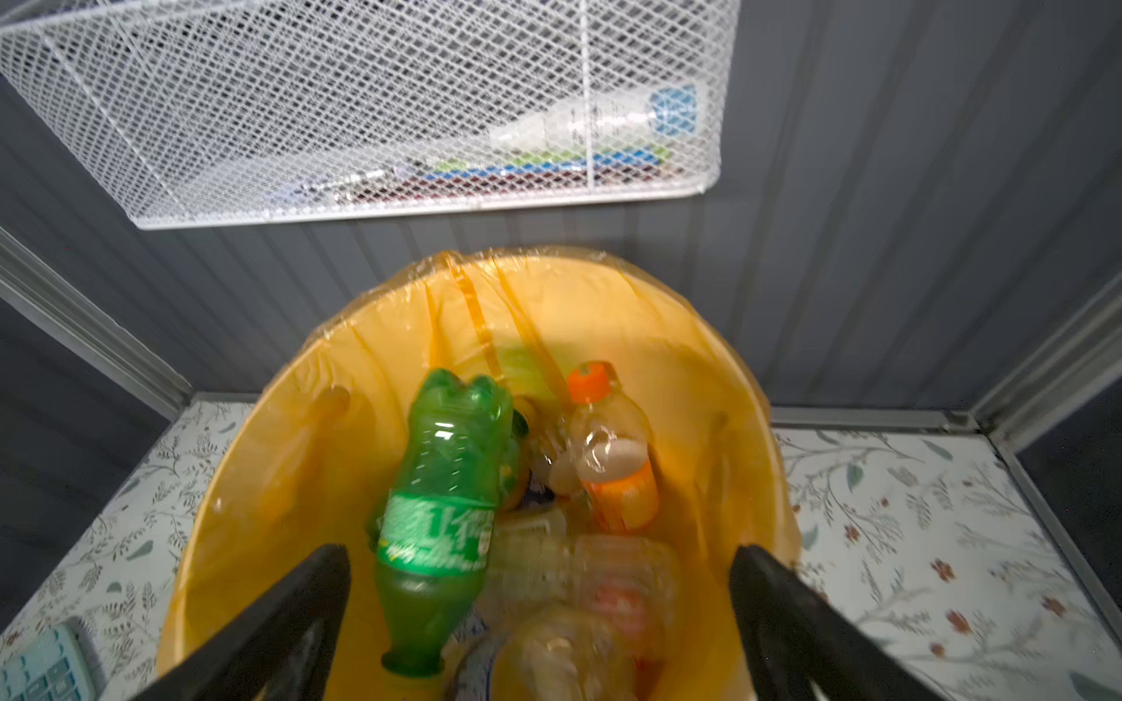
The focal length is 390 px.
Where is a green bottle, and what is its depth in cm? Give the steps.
Position in the image: (442, 486)
Opposite edges: (384, 508), (490, 539)
Apparent size = sqrt((490 - 384)**2 + (539 - 508)**2) = 110 px
Physical size ~ 5.1 cm
Depth = focal length * physical size / apparent size = 390 * 5.1 / 110 = 18.1 cm
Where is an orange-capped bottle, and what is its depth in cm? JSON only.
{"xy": [612, 462], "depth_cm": 27.7}
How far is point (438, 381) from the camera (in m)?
0.211
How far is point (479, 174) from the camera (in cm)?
22.9
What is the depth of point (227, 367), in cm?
63.8
